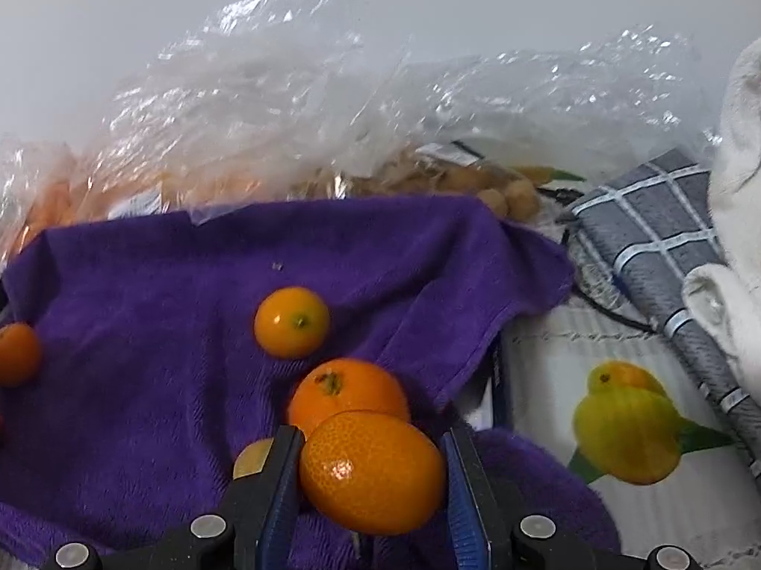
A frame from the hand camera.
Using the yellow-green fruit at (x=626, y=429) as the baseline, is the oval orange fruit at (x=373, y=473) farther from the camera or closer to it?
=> Closer
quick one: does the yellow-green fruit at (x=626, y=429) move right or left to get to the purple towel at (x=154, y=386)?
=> Left
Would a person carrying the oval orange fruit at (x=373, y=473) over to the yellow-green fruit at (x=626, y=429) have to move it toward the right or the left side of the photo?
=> Right
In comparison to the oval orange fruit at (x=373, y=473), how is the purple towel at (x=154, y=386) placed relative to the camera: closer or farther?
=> Farther
